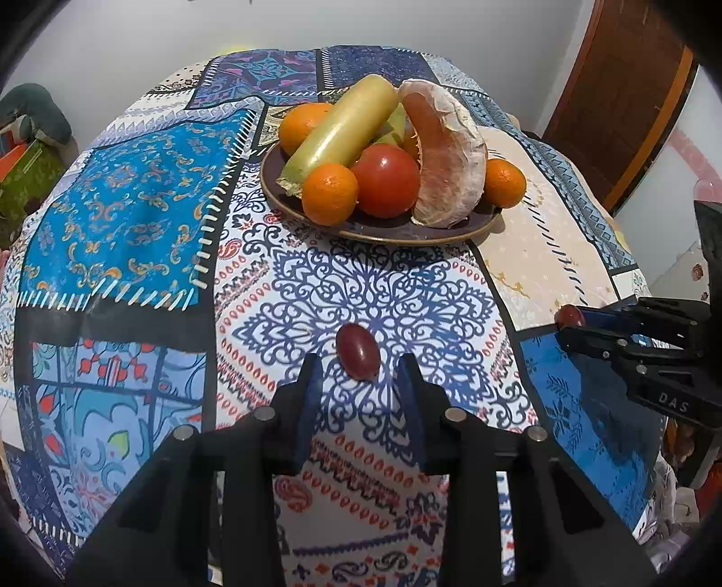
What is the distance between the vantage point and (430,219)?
17.3cm

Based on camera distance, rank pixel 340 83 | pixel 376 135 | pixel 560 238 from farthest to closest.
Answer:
1. pixel 340 83
2. pixel 560 238
3. pixel 376 135

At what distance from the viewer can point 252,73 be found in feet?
1.03

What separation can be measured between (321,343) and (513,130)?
0.47 meters

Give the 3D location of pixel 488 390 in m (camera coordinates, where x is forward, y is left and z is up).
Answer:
(0.131, -0.067, -0.053)

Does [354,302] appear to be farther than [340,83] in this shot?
No

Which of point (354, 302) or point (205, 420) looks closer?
point (205, 420)

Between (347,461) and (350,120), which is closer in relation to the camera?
(347,461)

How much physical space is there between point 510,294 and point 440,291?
0.170 feet

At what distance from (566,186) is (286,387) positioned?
373mm

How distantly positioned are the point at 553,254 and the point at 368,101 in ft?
0.64

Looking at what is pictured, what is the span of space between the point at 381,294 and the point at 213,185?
16.1 cm

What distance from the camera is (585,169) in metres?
1.34

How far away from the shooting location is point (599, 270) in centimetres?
19.8

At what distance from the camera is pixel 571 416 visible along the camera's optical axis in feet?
0.39

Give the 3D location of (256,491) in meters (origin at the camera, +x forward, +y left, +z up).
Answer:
(0.049, 0.025, -0.047)

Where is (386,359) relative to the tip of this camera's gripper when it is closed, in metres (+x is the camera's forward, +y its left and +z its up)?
(0.007, -0.012, 0.000)

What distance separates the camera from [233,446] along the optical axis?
2.44 inches

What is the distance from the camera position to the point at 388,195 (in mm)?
155

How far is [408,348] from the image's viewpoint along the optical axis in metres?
0.14

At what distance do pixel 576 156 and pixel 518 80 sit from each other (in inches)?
26.93

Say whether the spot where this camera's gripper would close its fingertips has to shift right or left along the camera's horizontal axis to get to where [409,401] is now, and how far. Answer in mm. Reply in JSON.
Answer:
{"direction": "right", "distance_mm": 17}

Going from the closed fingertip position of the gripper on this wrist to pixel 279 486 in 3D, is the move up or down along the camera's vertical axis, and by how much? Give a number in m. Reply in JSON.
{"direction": "down", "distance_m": 0.050}

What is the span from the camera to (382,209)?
0.529 ft

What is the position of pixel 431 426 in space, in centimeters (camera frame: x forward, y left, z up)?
(7.6, -2.1, -4.1)

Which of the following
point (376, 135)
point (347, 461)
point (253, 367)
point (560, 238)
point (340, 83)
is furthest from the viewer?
point (340, 83)

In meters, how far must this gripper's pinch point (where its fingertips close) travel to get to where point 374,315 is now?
0.03
